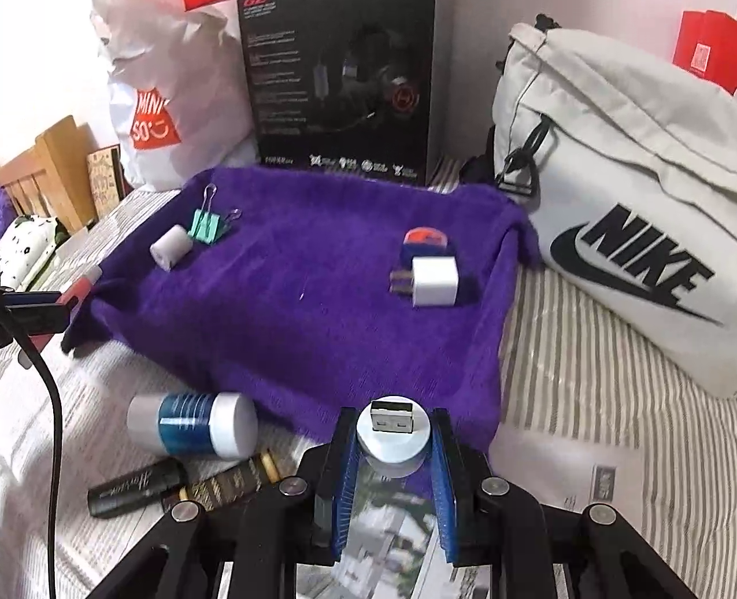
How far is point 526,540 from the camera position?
53 millimetres

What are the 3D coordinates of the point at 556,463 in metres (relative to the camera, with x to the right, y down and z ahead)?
(0.102, 0.088, 0.158)

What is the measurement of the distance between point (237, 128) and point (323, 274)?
0.830 feet

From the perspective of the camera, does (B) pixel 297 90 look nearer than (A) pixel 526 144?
No

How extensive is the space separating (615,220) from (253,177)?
327mm

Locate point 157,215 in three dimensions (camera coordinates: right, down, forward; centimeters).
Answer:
(-21.4, -8.8, 30.8)

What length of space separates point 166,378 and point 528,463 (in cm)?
23.9

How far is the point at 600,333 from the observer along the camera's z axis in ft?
0.732

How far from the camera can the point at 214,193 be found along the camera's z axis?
351 millimetres

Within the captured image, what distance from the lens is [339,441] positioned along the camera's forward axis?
9.4 cm

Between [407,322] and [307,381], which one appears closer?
[307,381]

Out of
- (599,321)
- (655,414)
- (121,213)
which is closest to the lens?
(655,414)

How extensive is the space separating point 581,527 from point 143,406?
0.673 feet

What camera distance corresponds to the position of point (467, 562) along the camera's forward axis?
59mm

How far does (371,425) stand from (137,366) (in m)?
0.218

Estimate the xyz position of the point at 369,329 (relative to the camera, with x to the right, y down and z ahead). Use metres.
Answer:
(0.000, 0.019, 0.232)

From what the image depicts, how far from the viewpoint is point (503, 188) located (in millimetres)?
238

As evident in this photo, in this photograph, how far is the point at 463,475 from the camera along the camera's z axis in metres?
0.076

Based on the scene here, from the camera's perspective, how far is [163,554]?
0.050 m

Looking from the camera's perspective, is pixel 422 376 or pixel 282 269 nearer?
pixel 422 376

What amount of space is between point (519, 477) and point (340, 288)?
0.571ft

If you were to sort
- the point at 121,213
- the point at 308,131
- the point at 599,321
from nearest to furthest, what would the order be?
the point at 599,321
the point at 308,131
the point at 121,213

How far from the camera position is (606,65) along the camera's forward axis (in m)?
0.163
